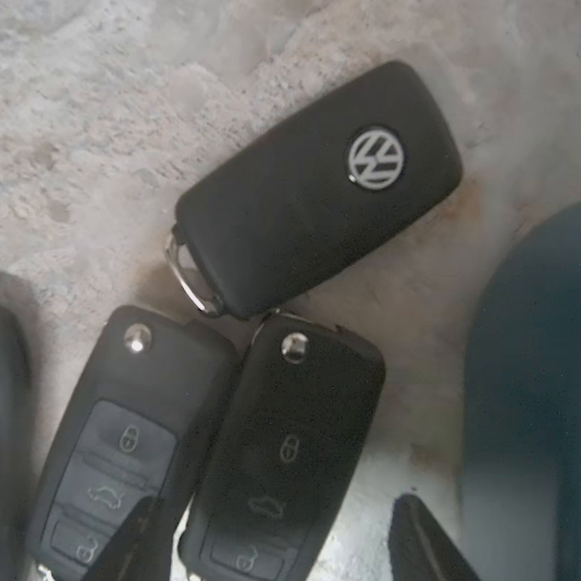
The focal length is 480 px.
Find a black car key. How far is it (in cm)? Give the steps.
Position in the image: (304, 403)
Opposite edges: (216, 441), (346, 489)
Size in the image = √((346 - 216)² + (489 - 441)²) = 139 px
True size ≈ 3.2 cm
Depth = focal length × true size / size in the image = 480 × 3.2 / 139 = 11.1 cm
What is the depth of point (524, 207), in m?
0.127
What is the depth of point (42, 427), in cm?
12.8
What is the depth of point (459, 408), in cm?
12.8
